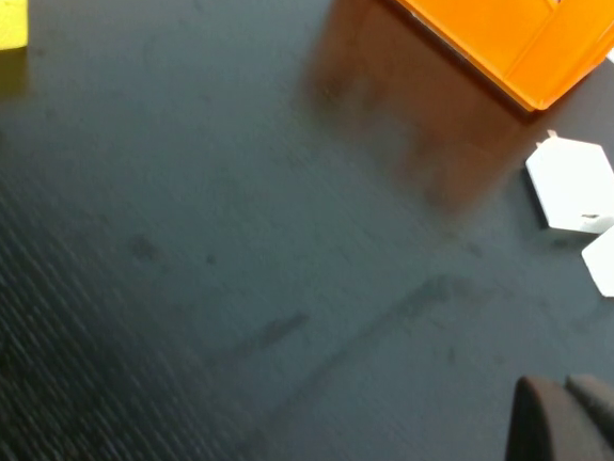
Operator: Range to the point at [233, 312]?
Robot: ~30 centimetres
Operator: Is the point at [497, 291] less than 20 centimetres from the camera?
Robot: no
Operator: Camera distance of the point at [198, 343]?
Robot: ~28 centimetres
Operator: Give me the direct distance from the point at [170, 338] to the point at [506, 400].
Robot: ~17 centimetres
